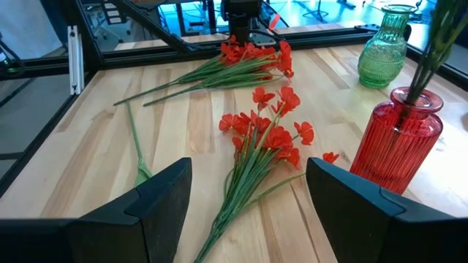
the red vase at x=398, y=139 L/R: right
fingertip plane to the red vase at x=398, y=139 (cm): 8.1
